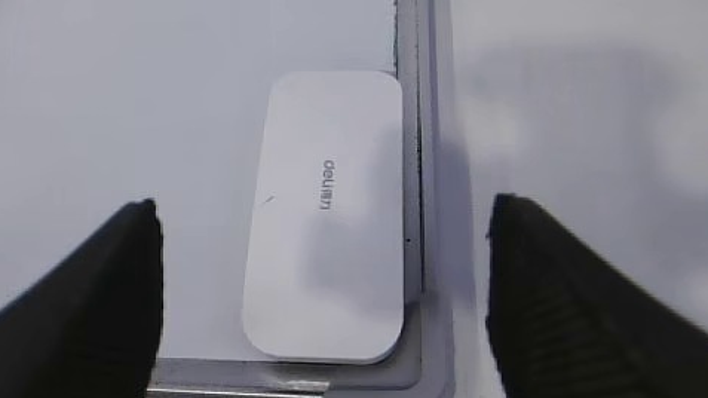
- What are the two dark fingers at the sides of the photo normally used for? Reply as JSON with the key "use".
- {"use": "gripping objects"}
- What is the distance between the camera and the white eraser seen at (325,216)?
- 29.9 centimeters
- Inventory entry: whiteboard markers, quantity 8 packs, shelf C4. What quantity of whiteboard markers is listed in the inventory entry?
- 8 packs
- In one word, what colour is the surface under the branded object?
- White
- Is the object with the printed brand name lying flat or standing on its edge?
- It is lying flat.
